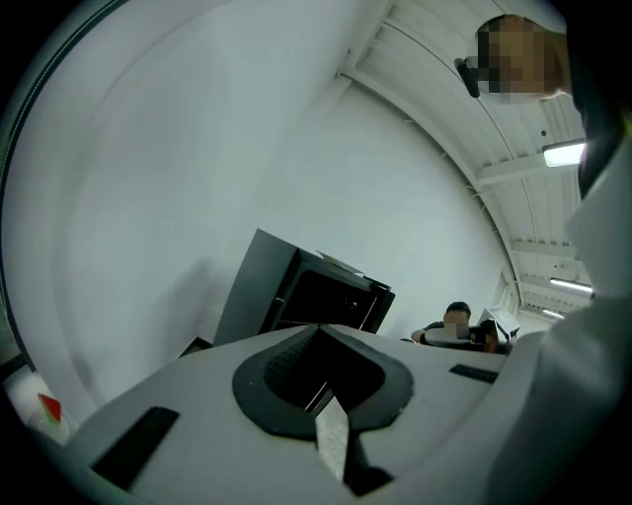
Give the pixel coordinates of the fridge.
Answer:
[317,295]

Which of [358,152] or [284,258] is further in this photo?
[358,152]

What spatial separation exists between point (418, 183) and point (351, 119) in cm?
83.4

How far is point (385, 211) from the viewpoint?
44.69 inches

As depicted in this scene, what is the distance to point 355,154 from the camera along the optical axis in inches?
40.71

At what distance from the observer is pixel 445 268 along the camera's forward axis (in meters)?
1.369

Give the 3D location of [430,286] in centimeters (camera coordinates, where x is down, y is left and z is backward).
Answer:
(37.2, -119.0, -134.1)

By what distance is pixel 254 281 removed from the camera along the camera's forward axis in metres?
0.362

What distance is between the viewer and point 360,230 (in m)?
1.114

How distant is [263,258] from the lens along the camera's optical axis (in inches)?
14.43

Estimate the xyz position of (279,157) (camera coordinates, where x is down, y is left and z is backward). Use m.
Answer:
(-0.649, 0.260, -0.905)

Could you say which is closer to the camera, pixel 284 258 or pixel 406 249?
pixel 284 258

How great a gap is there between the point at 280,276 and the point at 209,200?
1.540 feet

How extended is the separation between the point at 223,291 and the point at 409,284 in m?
1.568

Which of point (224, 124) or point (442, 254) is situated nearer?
point (224, 124)

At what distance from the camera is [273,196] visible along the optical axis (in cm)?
93.7

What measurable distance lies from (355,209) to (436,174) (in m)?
1.087

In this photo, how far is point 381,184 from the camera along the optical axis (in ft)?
3.621
